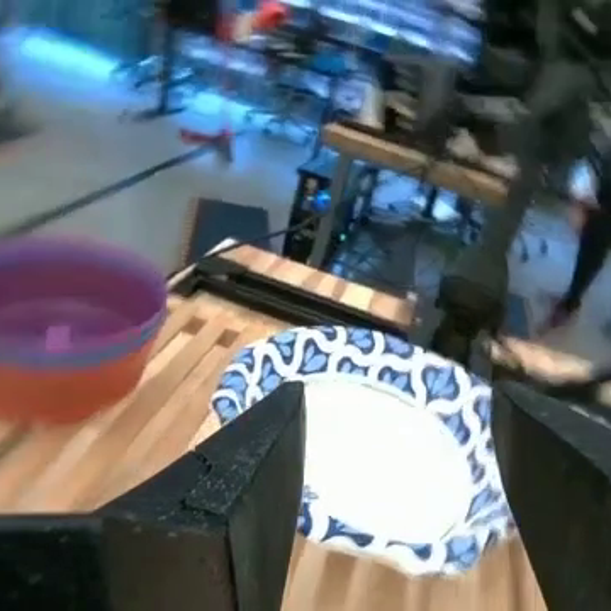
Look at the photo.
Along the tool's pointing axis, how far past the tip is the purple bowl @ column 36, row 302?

about 8.8 inches

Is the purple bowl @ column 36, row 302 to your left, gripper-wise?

yes

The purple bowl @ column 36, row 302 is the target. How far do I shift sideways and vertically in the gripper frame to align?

8.1 inches left, 2.2 inches down

